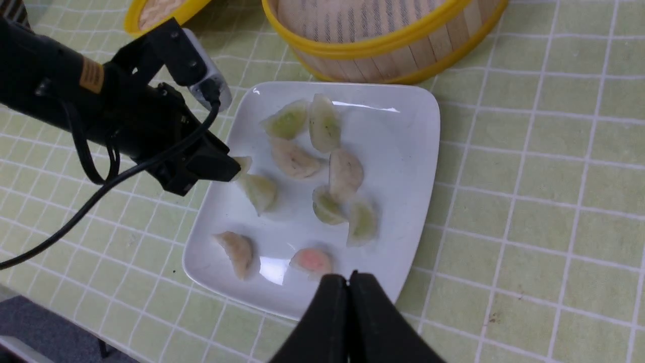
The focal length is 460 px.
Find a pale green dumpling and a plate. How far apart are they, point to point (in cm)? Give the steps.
Pale green dumpling: pixel (283, 125), depth ≈ 48.4 cm
Plate: pixel (388, 112), depth ≈ 45.1 cm
Difference in the image plane ≈ 10.8 cm
Depth difference = 48.4 - 45.1 = 3.3 cm
Distance = √(difference in the image plane² + depth difference²) = √(10.8² + 3.3²) = 11.3 cm
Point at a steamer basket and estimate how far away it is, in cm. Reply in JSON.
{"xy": [350, 51], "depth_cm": 42.3}
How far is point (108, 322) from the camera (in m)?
0.513
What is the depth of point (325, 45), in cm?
43.5
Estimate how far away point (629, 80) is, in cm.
37.8
